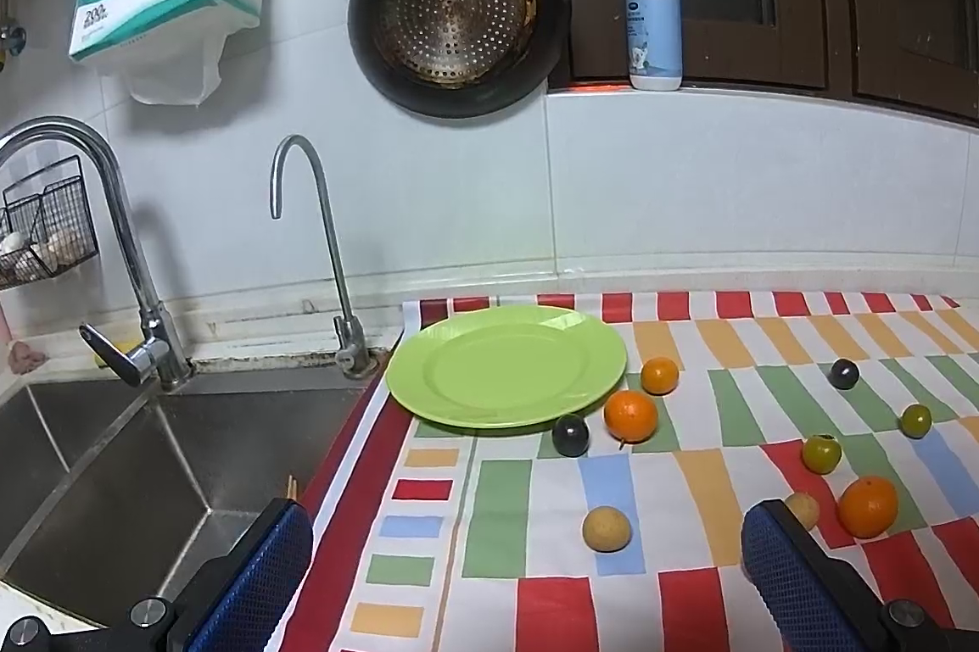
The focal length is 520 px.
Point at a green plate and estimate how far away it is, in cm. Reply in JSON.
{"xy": [497, 365], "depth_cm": 48.4}
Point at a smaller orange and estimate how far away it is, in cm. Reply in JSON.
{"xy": [869, 504], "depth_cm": 25.7}
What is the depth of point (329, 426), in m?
0.537
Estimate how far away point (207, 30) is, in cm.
37.5
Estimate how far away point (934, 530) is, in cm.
25.3
